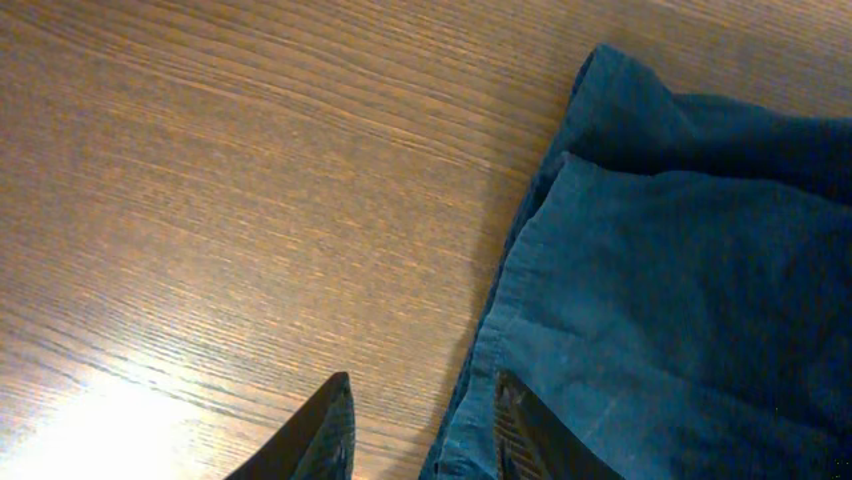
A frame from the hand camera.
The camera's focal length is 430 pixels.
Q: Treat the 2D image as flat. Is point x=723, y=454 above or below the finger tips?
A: below
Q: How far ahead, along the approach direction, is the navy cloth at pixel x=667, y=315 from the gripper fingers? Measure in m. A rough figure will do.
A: around 0.12 metres
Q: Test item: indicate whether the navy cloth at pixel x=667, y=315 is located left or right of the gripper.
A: right
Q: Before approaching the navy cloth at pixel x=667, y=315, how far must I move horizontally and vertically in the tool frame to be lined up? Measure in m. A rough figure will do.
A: right 0.13 metres, then down 0.06 metres
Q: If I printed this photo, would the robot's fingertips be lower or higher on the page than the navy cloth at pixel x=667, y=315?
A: lower
